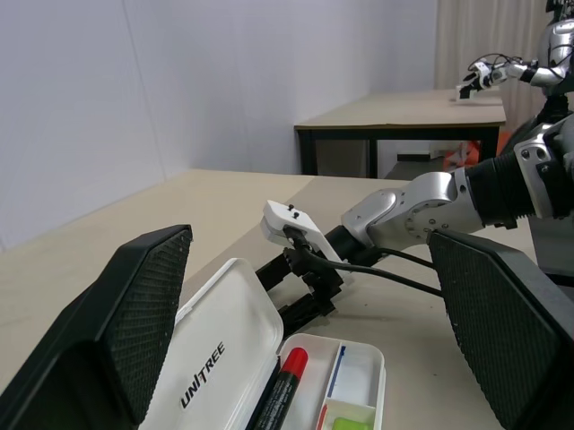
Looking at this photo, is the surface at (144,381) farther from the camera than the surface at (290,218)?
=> nope
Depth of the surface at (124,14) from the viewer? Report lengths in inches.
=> ~27.3 inches
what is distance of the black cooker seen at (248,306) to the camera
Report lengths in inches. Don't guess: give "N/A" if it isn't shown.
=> N/A
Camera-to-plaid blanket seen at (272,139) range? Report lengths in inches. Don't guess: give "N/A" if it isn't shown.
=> N/A
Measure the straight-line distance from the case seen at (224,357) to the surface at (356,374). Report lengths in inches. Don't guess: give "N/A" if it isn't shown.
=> ~4.3 inches
